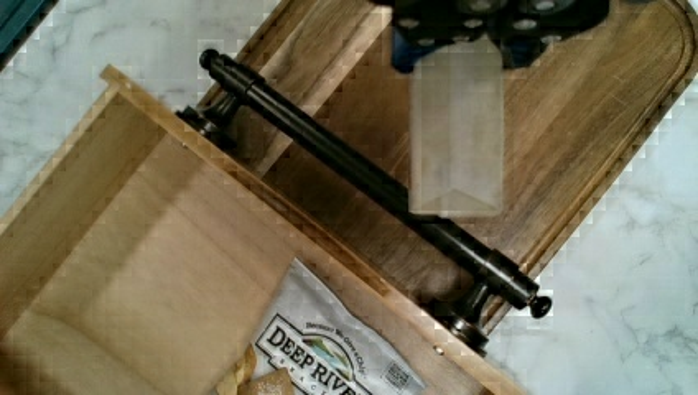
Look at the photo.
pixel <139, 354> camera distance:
411 mm
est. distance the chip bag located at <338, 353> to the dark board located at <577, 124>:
259 mm
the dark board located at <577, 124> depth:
409 mm
